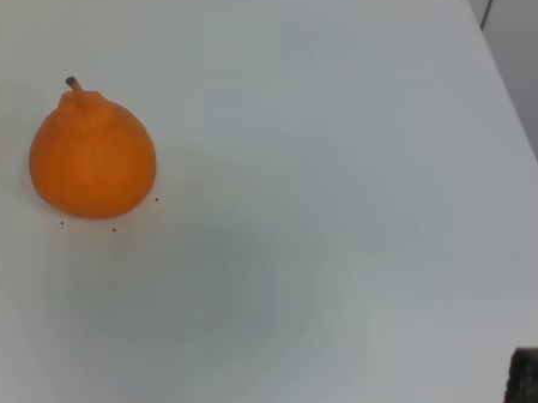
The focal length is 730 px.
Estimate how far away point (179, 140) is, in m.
0.538
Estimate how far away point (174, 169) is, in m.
0.518
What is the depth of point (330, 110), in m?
0.559
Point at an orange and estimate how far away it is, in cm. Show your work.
Position in the image: (92, 158)
Edges: (65, 212), (124, 107)
Apparent size = sqrt((124 - 65)^2 + (212 - 107)^2) = 120 px
Physical size ≈ 7.6 cm
Distance from the camera = focal length * physical size / apparent size = 730 * 7.6 / 120 = 46.2 cm
